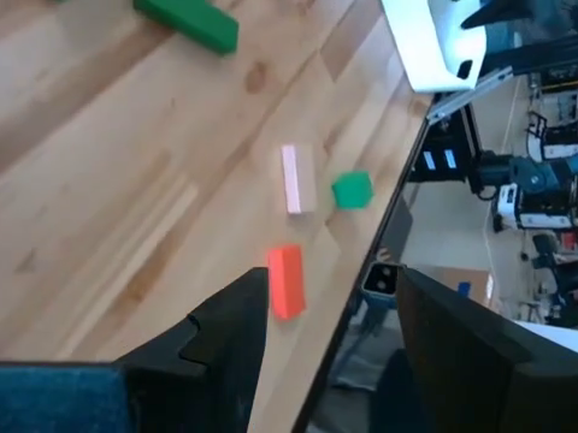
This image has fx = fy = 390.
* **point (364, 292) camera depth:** 18.4 inches
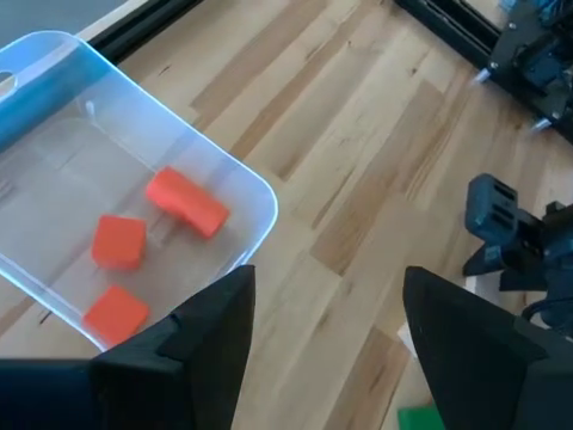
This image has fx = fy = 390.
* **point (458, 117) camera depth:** 18.6 inches
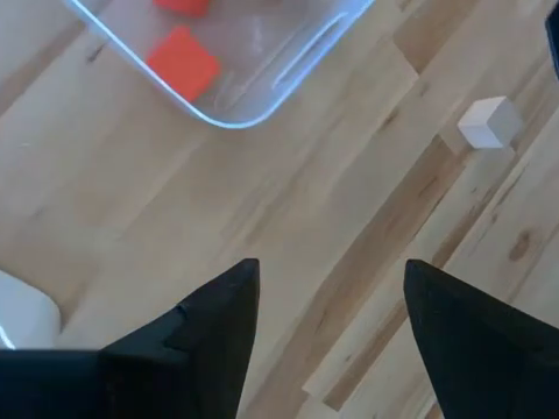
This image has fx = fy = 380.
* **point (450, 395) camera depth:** 3.2 inches
